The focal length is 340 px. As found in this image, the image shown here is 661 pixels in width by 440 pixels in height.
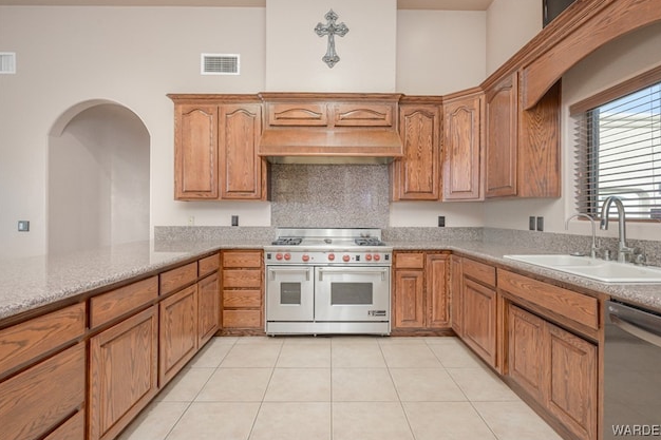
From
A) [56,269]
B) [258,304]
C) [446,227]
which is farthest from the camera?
[446,227]

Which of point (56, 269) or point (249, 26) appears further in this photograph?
point (249, 26)

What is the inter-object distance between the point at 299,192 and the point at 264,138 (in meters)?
0.74

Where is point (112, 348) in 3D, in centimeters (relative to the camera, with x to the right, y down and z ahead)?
(-105, 62, 167)

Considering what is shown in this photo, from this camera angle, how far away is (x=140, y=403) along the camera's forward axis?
1915 millimetres

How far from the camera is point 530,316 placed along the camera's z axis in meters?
2.01

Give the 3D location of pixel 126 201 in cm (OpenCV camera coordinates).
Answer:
(-305, -29, 518)

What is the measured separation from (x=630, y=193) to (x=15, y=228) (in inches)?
216

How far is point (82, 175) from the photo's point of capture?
445 cm

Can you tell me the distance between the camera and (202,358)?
2846 mm

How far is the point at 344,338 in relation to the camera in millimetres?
3270

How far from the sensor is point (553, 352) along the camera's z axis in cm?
179

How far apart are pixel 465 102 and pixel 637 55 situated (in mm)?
1435

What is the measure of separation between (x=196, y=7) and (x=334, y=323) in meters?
3.68

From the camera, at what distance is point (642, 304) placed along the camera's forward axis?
1271mm

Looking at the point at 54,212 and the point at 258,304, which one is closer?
the point at 258,304

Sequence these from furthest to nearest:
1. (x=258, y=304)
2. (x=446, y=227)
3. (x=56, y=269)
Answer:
(x=446, y=227) → (x=258, y=304) → (x=56, y=269)

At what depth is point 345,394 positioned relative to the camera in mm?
2272

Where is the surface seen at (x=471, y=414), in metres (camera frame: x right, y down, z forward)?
(0.84, 1.16, 2.06)

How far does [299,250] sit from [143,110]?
7.83 ft

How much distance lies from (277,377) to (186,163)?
223cm

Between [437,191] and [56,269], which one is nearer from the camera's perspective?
[56,269]

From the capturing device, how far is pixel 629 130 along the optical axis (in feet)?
6.86
